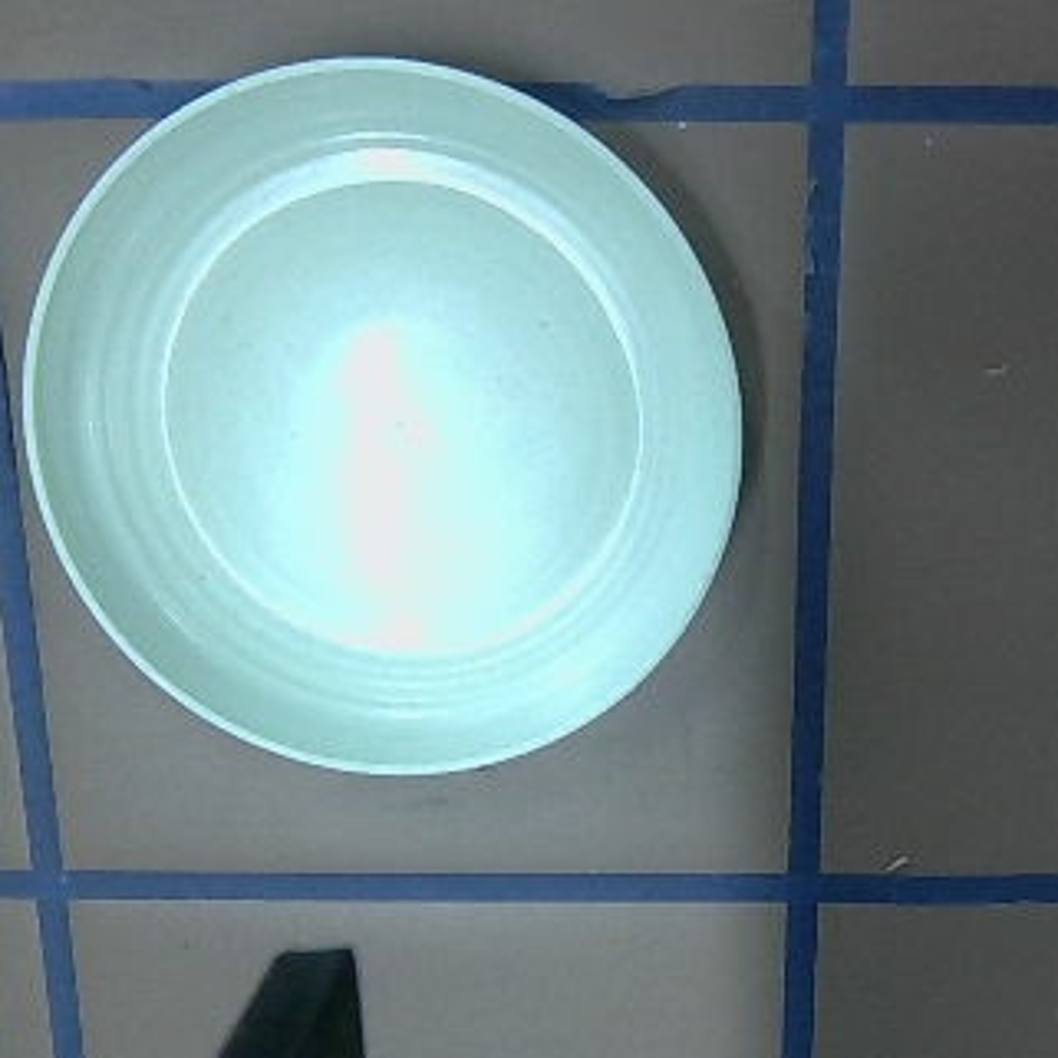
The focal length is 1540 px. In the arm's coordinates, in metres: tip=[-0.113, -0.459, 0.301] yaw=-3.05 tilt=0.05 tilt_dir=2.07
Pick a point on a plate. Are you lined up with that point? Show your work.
Plate: pixel (390, 426)
Where the gripper would land: (753, 474)
Gap right in the image ≈ -0.104 m
Gap up in the image ≈ 0.017 m
Image right, in the arm's axes = (cos(yaw), sin(yaw)) = (cos(-3.05), sin(-3.05)) = (-0.996, -0.091)
Image up, in the arm's axes = (-sin(yaw), cos(yaw)) = (0.091, -0.996)
Move = gap right × image right + gap up × image up = -0.104 × (-0.996, -0.091) + 0.017 × (0.091, -0.996) = (0.105, -0.007) m
New position = tip + move = (-0.113, -0.459) + (0.105, -0.007) = (-0.008, -0.466) m
Distance to move = √(0.105² + (-0.007)²) = 0.105 m
Lined up (within 0.02 m)? 0.105 ≥ 0.02, so no
